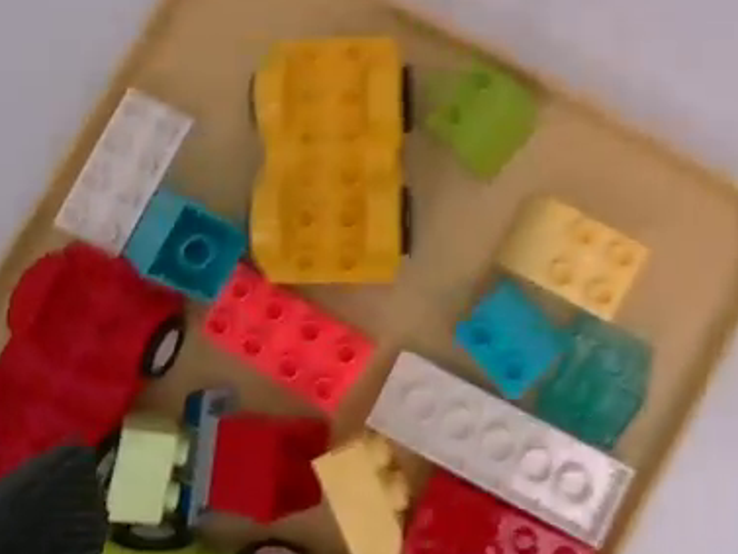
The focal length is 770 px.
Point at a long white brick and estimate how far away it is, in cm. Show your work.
Position in the image: (502, 445)
Edges: (383, 387), (617, 510)
Apparent size = sqrt((617 - 383)^2 + (510 - 387)^2) = 264 px
Actual size ≈ 10.0 cm
Depth = focal length * actual size / apparent size = 770 * 10.0 / 264 = 29.2 cm
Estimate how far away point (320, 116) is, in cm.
30.5
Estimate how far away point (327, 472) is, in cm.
27.5
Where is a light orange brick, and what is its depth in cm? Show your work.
Position in the image: (576, 257)
Edges: (515, 226), (630, 285)
Apparent size = sqrt((630 - 515)^2 + (285 - 226)^2) = 129 px
Actual size ≈ 5.0 cm
Depth = focal length * actual size / apparent size = 770 * 5.0 / 129 = 29.8 cm
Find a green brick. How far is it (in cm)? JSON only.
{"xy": [482, 114], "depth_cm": 29.7}
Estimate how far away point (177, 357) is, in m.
0.314
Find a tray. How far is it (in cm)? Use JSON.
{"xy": [717, 239], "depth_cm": 31.0}
